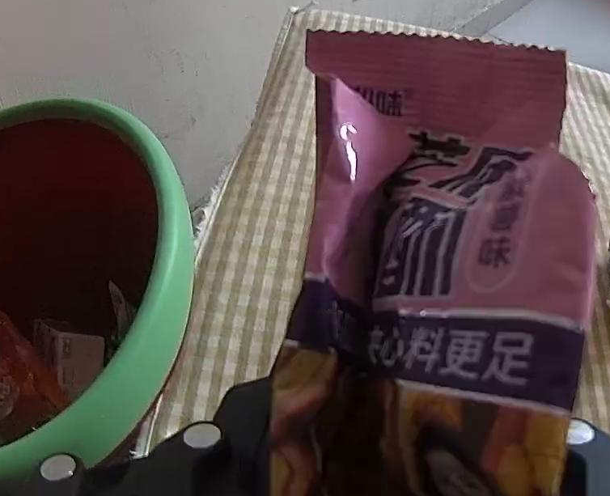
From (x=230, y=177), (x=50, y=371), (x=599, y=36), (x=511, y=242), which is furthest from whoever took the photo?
(x=599, y=36)

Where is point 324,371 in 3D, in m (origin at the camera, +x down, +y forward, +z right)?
(0.018, 0.073, 0.002)

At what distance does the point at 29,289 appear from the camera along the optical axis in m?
0.363

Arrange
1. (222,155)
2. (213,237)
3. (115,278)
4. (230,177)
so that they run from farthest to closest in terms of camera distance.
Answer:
(222,155) > (115,278) > (230,177) > (213,237)

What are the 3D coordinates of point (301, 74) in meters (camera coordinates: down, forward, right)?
(-0.129, 0.356, -0.005)

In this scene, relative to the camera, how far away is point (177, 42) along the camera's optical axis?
0.530 meters

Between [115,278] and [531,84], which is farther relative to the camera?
[115,278]

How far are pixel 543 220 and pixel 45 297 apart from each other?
40.0cm

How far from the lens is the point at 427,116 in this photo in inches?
3.57

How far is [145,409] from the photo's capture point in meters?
0.203

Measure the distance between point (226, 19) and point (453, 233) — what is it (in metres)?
0.581

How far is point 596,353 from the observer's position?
228 mm

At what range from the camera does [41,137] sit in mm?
296

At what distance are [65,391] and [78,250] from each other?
10.5cm

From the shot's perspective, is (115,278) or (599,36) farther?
(599,36)

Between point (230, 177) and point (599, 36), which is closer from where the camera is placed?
point (230, 177)

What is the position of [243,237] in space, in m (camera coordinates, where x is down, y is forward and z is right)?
(-0.005, 0.267, -0.033)

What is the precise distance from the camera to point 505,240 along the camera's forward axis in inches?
2.50

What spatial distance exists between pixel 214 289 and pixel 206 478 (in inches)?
6.97

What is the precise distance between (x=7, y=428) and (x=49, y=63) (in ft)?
1.063

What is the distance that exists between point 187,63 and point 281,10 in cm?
16.5

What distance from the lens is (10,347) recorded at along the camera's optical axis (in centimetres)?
33.0

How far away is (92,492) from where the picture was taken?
0.073m
